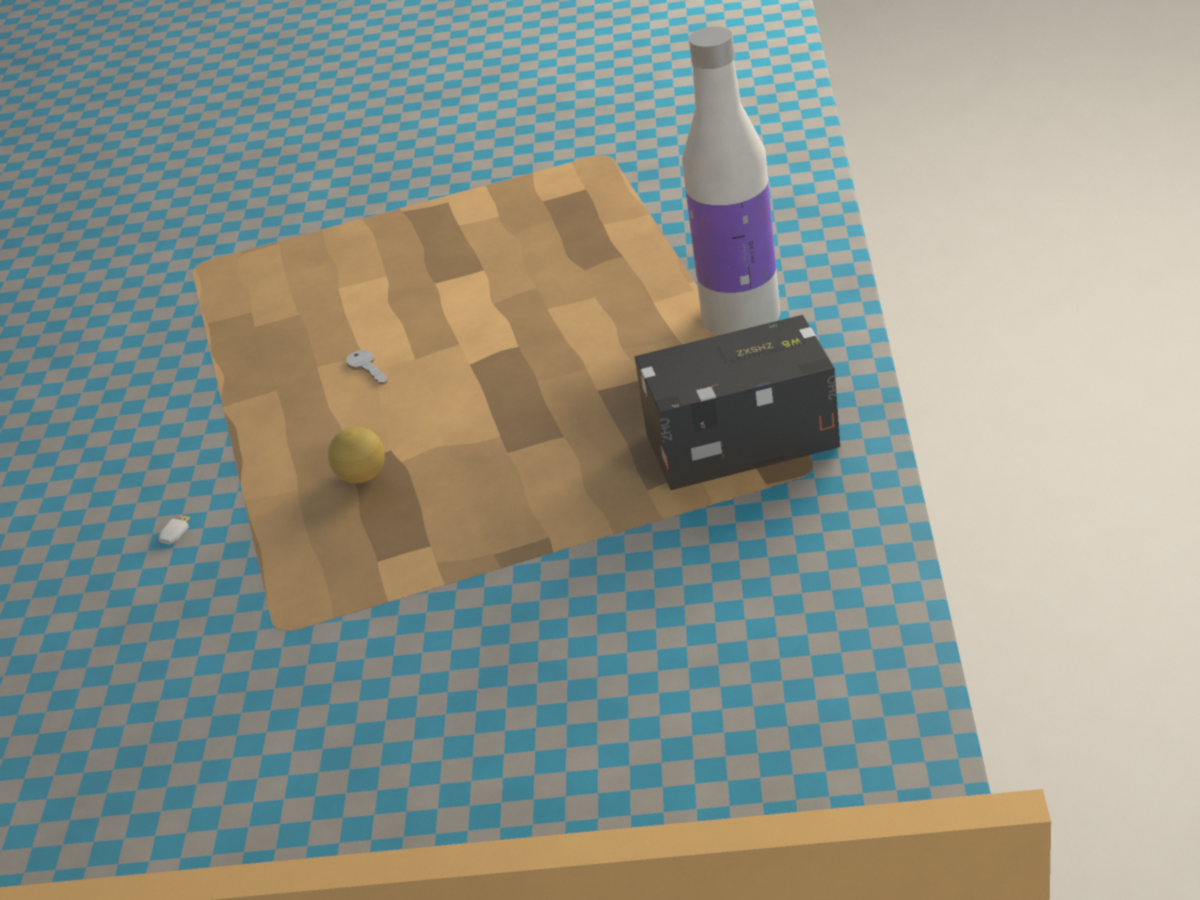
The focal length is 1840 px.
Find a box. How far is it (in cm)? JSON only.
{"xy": [738, 401], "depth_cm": 121.3}
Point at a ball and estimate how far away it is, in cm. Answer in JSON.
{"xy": [356, 455], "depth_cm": 127.3}
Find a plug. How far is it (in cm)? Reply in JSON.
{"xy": [174, 530], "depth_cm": 127.5}
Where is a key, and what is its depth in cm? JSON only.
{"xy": [366, 364], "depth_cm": 141.1}
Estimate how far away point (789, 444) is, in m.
1.244
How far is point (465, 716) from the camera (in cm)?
110.5
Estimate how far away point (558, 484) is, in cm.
126.8
